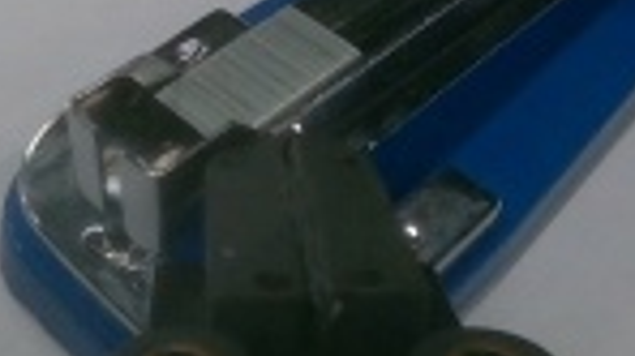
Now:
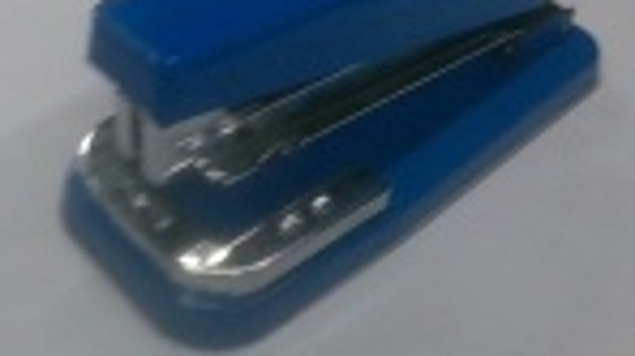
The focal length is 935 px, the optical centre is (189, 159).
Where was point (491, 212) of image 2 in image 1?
[634, 205]
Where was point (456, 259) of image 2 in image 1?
[600, 288]
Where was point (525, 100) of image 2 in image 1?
out of view
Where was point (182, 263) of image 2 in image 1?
out of view
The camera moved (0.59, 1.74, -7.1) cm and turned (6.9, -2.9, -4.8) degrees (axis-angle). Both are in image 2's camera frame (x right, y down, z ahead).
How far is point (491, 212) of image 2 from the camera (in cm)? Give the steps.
Match in image 1: (634, 205)
Lens distortion: small
Corrected for the turn = (634, 205) rotated by (-6.9, 2.9, 4.8) degrees = (691, 363)
Disparity in x = 691 - 491 = 200 px
Pixels from centre = 691 - 189 = 502 px
Depth = (focal length * move right - pixels from centre * move ahead) / disparity = (935 * 0.59 - 502 * (-7.1)) / 200 = (551.65 - (-3564.2)) / 200 = 4115.85 / 200 = 20.6 cm
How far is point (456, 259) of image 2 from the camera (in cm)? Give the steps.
Match in image 1: (600, 288)
Lens distortion: small
Corrected for the turn = (600, 288) rotated by (-6.9, 2.9, 4.8) degrees = (652, 448)
Disparity in x = 652 - 456 = 196 px
Pixels from centre = 652 - 189 = 463 px
Depth = (focal length * move right - pixels from centre * move ahead) / disparity = (935 * 0.59 - 463 * (-7.1)) / 196 = (551.65 - (-3287.3)) / 196 = 3838.95 / 196 = 19.6 cm
